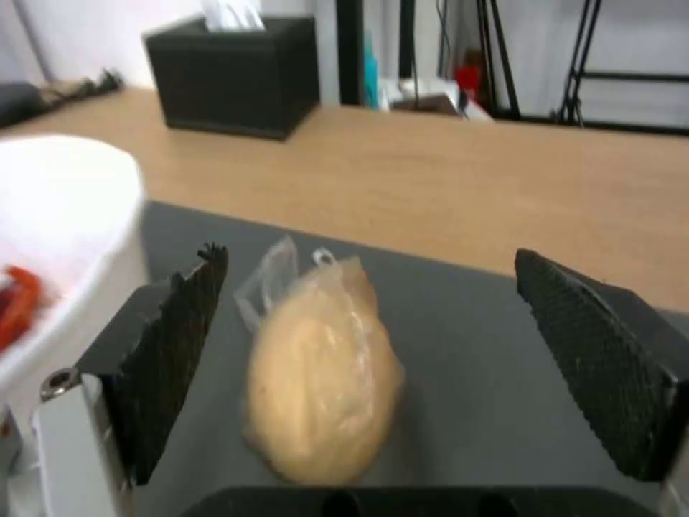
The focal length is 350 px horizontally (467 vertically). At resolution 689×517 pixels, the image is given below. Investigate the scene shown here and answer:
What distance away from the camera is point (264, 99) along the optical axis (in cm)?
43.4

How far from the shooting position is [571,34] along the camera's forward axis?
7.197 ft

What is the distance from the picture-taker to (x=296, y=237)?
0.953ft

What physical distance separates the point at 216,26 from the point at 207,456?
440 mm

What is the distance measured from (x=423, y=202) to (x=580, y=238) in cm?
12.4

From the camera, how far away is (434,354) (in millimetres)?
207

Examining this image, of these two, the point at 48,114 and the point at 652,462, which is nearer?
the point at 652,462

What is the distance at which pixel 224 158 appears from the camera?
15.66 inches

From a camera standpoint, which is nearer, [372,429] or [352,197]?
[372,429]

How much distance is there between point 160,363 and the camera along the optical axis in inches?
3.27

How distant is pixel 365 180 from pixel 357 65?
1.244ft

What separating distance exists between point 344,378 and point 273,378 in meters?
0.030

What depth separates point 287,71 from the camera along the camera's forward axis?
0.434 meters

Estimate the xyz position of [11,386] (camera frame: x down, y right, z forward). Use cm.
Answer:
(3.3, -11.5, 11.7)

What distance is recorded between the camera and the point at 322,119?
460 millimetres

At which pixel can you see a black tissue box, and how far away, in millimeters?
(234, 72), 431 millimeters

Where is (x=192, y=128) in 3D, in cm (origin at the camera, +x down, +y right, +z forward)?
(-13.0, -20.7, 46.4)

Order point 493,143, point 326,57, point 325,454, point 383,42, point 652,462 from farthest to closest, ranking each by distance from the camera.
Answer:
point 383,42
point 326,57
point 493,143
point 325,454
point 652,462
